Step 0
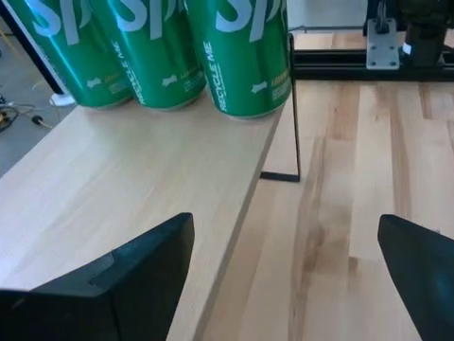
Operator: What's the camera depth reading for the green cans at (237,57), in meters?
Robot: Around 0.199 metres.
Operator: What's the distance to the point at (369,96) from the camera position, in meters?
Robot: About 0.460 metres.
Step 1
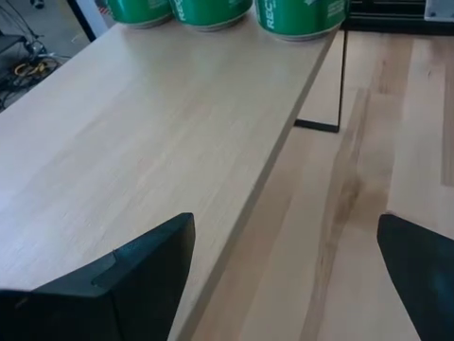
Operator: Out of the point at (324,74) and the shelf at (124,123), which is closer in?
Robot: The shelf at (124,123) is nearer the lens.
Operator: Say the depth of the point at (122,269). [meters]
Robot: Somewhere near 0.068 metres.
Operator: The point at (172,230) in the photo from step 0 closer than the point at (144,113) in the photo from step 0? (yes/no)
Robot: yes
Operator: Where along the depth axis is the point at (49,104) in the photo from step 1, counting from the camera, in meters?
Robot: About 0.222 metres from the camera.
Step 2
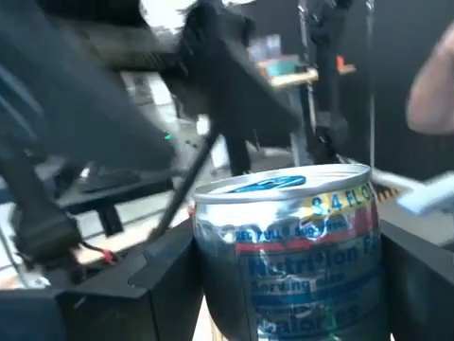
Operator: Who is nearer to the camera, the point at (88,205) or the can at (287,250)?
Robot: That would be the can at (287,250).
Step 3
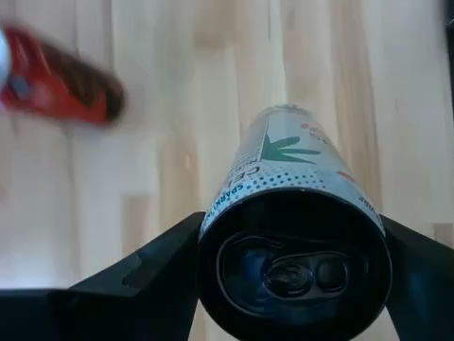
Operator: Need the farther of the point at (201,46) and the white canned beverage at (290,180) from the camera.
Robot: The point at (201,46) is the more distant one.
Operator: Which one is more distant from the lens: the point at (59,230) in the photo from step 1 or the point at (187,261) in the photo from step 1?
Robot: That would be the point at (59,230) in the photo from step 1.
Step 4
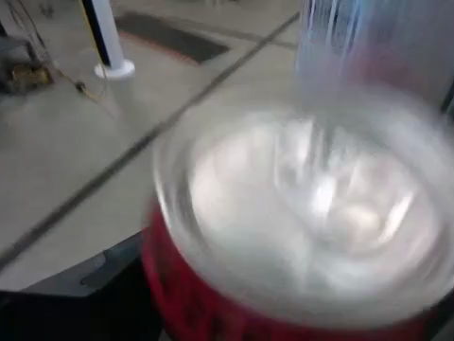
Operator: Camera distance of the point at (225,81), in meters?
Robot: Looks like 2.348 metres.
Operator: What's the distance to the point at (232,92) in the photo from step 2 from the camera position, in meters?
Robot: 0.152 metres, roughly.
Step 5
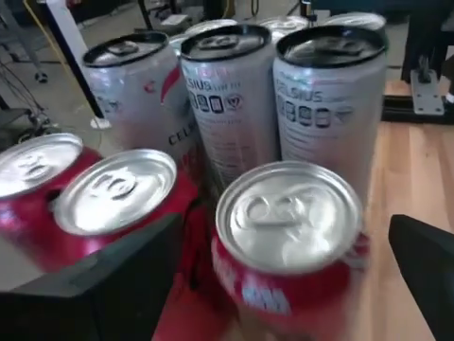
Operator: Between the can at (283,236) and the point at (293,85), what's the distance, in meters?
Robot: 0.075 metres
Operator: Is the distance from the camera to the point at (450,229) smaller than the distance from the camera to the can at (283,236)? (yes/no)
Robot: no
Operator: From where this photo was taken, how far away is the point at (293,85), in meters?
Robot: Somewhere near 0.145 metres.
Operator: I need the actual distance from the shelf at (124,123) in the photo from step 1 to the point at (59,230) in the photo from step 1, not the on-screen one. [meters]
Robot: About 0.071 metres.
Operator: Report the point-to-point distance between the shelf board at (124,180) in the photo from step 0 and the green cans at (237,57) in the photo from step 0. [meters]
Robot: I'd say 0.113 metres.
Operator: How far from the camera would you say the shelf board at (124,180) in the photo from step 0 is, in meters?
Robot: The depth is 0.220 metres.
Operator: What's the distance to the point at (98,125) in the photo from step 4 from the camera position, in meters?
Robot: About 2.000 metres.
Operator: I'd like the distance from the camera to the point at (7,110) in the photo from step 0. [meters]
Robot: Around 2.578 metres.
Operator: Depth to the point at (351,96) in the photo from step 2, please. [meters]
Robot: Maybe 2.442 metres.
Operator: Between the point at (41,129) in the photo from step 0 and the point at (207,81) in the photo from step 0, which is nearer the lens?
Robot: It's the point at (207,81) in the photo from step 0.
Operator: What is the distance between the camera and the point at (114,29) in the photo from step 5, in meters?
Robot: Estimated at 4.469 metres.
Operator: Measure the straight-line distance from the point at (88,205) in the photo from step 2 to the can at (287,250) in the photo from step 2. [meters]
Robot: Looks like 0.864 metres.
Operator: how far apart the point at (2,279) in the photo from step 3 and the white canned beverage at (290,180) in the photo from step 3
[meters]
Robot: Best guess: 0.407 metres.
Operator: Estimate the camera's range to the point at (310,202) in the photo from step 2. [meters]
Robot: Around 0.067 metres.
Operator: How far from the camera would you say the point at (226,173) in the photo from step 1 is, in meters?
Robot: Somewhere near 0.149 metres.
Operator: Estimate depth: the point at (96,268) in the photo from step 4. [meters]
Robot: About 0.073 metres.
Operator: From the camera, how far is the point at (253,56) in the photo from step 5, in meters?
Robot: That's 0.159 metres.
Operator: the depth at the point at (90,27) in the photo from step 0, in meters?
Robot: Depth: 0.233 metres.
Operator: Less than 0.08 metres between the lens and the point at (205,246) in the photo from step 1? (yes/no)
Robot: no
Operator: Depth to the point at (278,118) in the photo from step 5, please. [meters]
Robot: Depth: 0.173 metres.
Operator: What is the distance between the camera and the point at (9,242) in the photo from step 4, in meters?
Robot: It's 1.402 metres away.
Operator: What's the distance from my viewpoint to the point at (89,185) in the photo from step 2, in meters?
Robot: I'd estimate 0.859 metres.
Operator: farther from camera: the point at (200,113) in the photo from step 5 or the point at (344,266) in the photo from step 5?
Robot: The point at (200,113) in the photo from step 5 is further.
